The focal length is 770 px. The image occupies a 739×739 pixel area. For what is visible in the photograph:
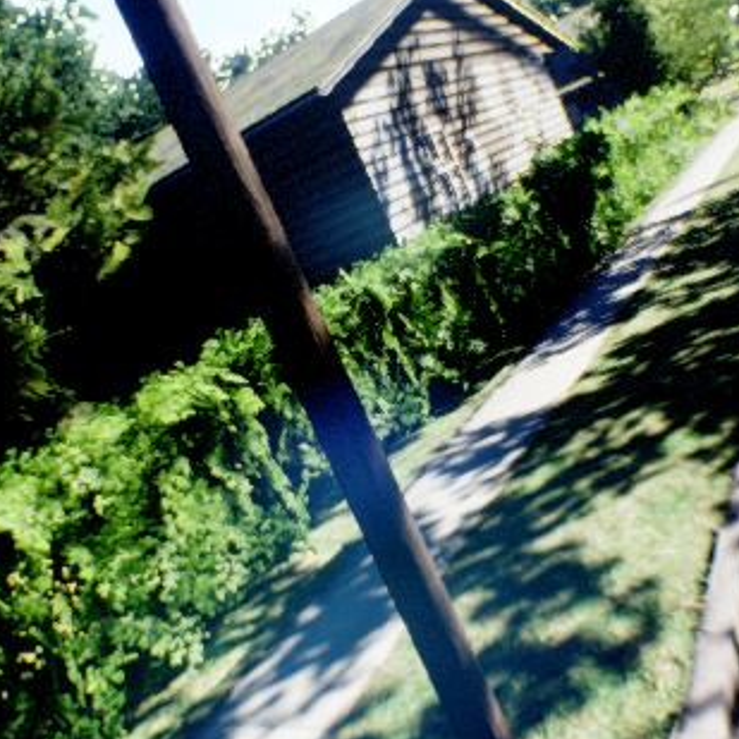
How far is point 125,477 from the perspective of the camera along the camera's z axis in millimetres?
5656

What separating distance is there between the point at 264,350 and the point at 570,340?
4.39 m

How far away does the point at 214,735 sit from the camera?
5.03m

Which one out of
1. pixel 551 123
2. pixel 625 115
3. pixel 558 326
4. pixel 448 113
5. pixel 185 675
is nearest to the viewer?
pixel 185 675

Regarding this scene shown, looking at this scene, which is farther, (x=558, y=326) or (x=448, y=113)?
(x=448, y=113)

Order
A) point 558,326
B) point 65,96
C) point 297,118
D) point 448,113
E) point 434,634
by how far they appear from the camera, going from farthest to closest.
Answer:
point 65,96 → point 448,113 → point 297,118 → point 558,326 → point 434,634

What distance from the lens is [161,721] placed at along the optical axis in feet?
18.6

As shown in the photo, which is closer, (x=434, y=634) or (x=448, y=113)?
(x=434, y=634)

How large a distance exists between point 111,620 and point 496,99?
14.2 m

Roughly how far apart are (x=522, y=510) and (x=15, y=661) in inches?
146

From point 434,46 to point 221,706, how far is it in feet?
42.6

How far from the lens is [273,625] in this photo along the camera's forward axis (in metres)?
6.06

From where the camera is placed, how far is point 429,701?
14.5 feet

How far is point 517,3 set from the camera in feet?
57.0

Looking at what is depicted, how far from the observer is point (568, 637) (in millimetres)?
4414

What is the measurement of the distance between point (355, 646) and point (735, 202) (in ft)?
39.4

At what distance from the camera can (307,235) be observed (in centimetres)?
1290

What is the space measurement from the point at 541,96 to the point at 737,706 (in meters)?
17.6

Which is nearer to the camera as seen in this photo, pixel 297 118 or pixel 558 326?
pixel 558 326

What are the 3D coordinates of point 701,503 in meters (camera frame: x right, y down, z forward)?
(2.18, 0.86, 5.10)

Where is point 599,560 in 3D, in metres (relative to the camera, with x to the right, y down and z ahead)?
(1.47, 1.21, 4.99)

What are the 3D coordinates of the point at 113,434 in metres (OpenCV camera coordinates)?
(-1.90, 0.46, 5.70)

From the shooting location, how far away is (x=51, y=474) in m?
5.45
